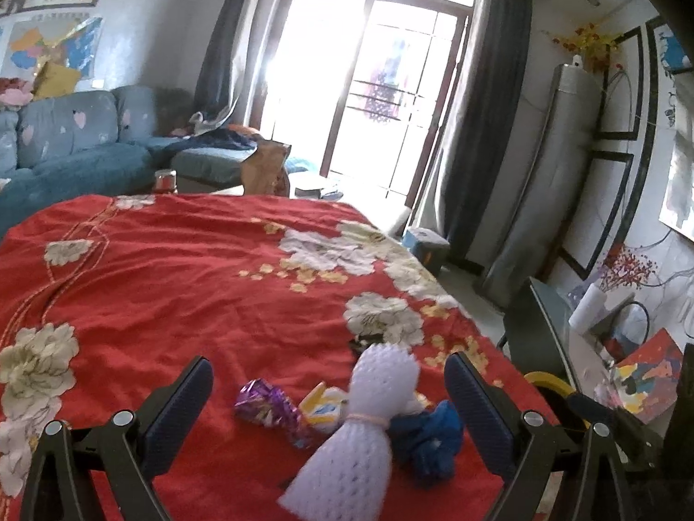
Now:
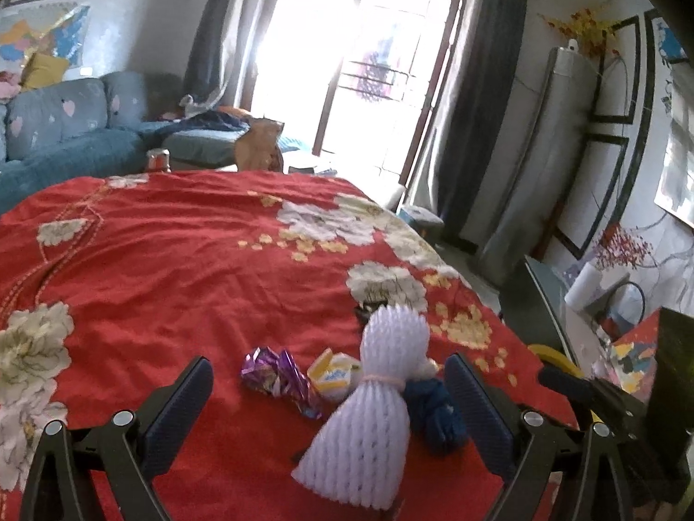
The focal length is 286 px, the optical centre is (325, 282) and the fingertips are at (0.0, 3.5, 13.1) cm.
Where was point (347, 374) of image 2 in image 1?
[337, 408]
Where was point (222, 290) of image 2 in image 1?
[221, 320]
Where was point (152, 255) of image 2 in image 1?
[155, 282]
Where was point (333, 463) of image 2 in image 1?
[316, 493]
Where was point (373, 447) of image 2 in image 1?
[353, 482]
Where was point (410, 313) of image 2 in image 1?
[400, 351]
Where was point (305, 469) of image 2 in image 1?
[291, 497]
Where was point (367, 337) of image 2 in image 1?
[356, 375]
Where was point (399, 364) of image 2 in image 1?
[385, 403]
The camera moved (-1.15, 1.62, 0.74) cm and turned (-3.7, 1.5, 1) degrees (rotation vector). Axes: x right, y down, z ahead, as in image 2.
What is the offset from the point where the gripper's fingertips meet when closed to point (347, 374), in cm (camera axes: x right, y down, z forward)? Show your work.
Match in image 1: (337, 408)
Lens distortion: small
With the camera's turn undone = (337, 408) rotated by (3.7, -1.5, -1) degrees = (331, 386)
Disparity in x = 331 - 347 = -16 px
Pixels from centre = 331 - 325 = 6 px
Depth = (focal length * move right - pixels from centre * move ahead) / disparity = (286 * (-1.15) - 6 * 0.74) / (-16) = (-328.9 - 4.44) / (-16) = -333.34 / (-16) = 20.8 cm
Right of the camera ~ 1.7 cm
Down from the camera ~ 7.0 cm
From the fingertips = (right, down, depth) - fingertips = (1.7, 7.0, 20.8) - (0.0, 3.5, 13.1) = (1.7, 3.5, 7.7) cm
Between the fingers? no
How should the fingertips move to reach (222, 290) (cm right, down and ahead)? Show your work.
Match in image 1: (221, 320)
Lens distortion: too large to triangulate
Depth ~ 28.0 cm
Right of the camera ~ -10.5 cm
Down from the camera ~ 0.8 cm
From the fingertips = (right, down, depth) - fingertips = (-10.5, 0.8, 28.0) - (0.0, 3.5, 13.1) = (-10.5, -2.7, 14.9) cm
Between the fingers? no
